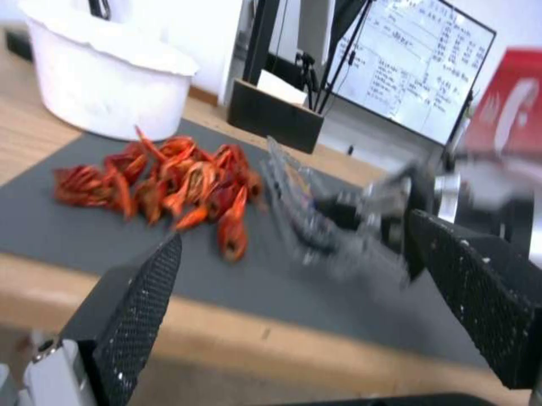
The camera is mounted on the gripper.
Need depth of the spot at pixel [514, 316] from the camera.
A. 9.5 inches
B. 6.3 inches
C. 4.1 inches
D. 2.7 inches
D. 2.7 inches
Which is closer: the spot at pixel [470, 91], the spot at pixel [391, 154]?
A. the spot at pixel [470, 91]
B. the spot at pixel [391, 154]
A. the spot at pixel [470, 91]
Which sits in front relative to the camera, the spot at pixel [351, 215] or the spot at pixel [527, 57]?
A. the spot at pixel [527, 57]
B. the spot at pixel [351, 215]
B. the spot at pixel [351, 215]
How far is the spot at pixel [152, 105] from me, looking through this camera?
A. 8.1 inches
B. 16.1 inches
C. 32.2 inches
B. 16.1 inches
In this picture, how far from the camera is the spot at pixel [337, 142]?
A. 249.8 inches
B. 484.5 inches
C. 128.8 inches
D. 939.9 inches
C. 128.8 inches
